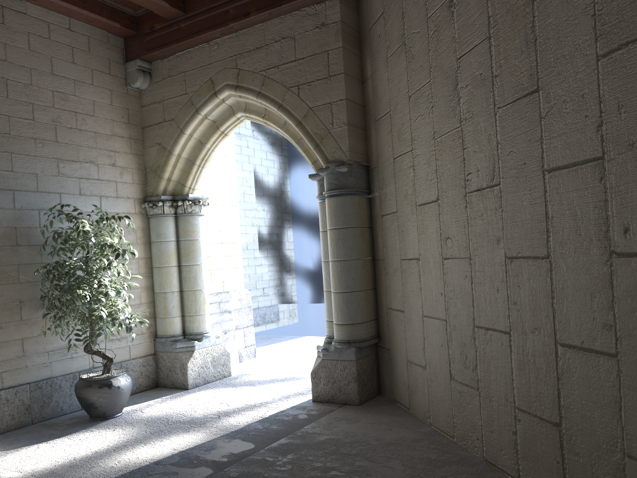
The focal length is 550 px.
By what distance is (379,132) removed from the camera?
154 inches

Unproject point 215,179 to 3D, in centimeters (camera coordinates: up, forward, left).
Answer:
(91, 587, 110)

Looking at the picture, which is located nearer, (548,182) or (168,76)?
(548,182)

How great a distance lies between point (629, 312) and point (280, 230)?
16.5 ft

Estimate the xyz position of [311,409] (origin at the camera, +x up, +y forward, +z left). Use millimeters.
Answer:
(-1039, 3947, 47)

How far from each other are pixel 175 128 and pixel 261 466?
312 centimetres

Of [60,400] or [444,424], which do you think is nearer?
[444,424]

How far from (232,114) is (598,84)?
11.0ft

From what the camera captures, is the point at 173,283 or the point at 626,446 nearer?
the point at 626,446

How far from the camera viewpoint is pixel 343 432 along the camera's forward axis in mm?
3394

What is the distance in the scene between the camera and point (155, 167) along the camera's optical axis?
4986 mm

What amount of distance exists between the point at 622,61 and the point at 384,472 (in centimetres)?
204

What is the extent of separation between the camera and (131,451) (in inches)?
130

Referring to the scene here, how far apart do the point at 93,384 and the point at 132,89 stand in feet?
8.69

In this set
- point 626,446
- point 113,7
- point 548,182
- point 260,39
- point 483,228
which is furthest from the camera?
point 113,7

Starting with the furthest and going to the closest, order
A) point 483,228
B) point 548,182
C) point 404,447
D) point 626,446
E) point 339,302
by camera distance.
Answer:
point 339,302 > point 404,447 > point 483,228 > point 548,182 > point 626,446

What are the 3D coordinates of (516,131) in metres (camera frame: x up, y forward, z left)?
(0.57, 2.35, -0.84)

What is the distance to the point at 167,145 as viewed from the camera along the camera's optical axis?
16.1 ft

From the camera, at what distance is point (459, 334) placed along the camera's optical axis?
2.96 meters

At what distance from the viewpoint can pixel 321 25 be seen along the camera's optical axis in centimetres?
402

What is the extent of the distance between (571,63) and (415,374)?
216 centimetres

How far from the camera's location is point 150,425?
382cm

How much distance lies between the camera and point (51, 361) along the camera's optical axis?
13.8 feet
